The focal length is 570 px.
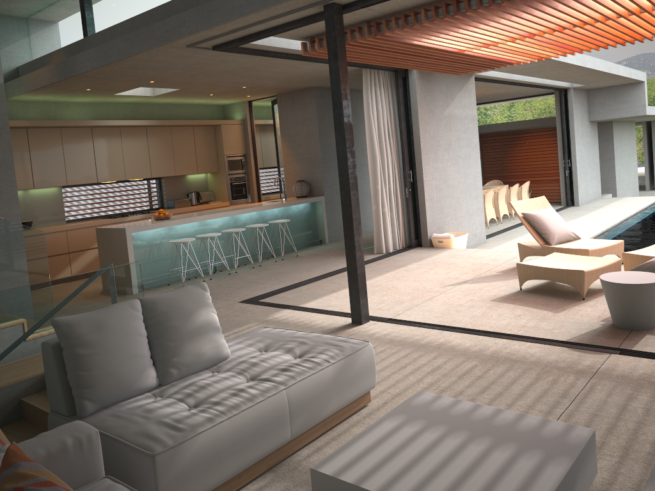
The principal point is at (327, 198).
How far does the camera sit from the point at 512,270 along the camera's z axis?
703cm

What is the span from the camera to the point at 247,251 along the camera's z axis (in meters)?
9.12

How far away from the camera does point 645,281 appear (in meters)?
4.44

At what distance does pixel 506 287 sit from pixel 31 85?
7.06 m

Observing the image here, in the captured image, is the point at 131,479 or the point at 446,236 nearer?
the point at 131,479

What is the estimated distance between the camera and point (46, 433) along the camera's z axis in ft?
7.26

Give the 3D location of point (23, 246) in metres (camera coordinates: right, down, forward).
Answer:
(-2.84, 0.45, 5.28)

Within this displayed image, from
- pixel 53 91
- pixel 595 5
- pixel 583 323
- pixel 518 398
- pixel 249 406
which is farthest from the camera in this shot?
pixel 53 91

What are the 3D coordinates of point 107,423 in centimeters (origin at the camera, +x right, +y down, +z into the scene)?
(-104, 107, 267)

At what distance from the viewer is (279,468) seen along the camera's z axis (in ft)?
9.45

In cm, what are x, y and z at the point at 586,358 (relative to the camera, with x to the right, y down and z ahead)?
(182, 112, 396)

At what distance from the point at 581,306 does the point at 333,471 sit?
374cm

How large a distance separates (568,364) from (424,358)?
1002 mm

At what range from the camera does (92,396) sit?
2791 mm

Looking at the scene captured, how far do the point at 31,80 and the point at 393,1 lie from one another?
5.71m

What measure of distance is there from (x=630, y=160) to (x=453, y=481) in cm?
2116

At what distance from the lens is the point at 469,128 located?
34.8 feet

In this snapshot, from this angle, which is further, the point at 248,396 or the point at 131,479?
the point at 248,396

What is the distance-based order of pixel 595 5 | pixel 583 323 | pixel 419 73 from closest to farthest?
pixel 583 323 < pixel 595 5 < pixel 419 73

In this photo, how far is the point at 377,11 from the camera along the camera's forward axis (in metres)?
5.50

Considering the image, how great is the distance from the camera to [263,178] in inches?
524

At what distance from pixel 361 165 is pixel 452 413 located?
8.96 metres

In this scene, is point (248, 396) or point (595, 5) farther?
point (595, 5)
